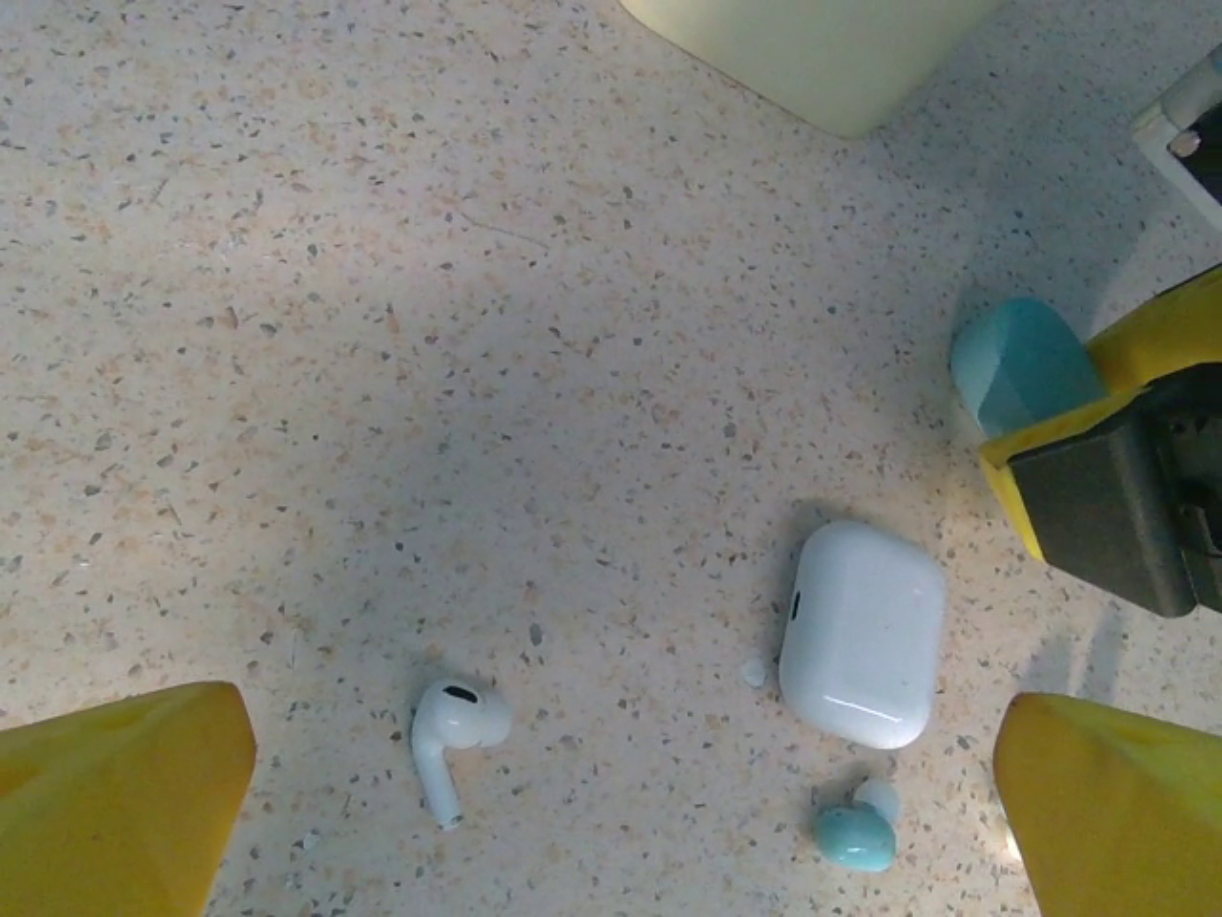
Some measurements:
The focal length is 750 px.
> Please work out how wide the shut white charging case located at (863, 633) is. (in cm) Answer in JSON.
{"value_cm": 4.5}
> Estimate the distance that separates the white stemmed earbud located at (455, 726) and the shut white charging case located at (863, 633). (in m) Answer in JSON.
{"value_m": 0.110}
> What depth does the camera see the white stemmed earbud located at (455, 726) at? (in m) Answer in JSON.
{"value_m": 0.169}
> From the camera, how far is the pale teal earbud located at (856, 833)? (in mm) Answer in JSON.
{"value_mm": 192}
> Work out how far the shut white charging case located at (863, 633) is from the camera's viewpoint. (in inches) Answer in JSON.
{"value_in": 7.9}
